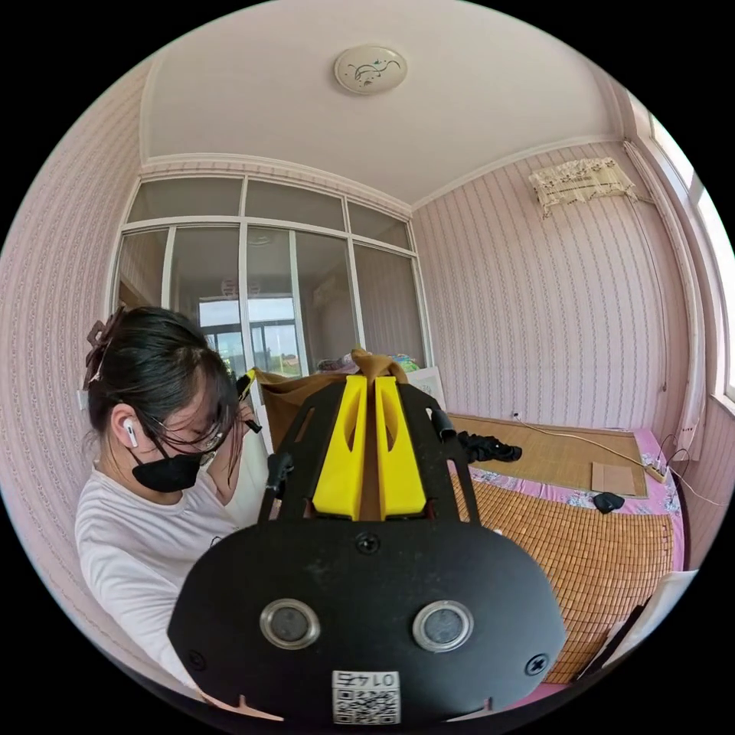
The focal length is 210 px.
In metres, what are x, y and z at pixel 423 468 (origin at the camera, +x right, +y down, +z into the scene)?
(0.020, 0.032, 0.068)

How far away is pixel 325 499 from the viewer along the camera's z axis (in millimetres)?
60

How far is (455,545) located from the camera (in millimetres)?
41

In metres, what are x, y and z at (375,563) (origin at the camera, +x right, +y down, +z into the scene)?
(0.002, 0.044, 0.039)

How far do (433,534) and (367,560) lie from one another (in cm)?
1.8

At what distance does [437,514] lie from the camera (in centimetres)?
5.4

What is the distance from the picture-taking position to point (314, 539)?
0.04 m

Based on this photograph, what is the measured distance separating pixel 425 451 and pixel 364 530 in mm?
37

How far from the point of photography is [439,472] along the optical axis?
6.6 centimetres

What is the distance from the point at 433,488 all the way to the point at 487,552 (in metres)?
0.03

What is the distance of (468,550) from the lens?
1.56 inches

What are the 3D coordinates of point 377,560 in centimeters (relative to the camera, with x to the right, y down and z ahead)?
(0.3, 4.4, 4.0)

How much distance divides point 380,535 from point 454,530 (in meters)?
0.02

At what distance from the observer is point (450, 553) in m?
0.04

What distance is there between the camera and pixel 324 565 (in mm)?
39

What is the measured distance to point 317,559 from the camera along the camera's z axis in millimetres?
40

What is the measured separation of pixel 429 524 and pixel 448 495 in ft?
0.05
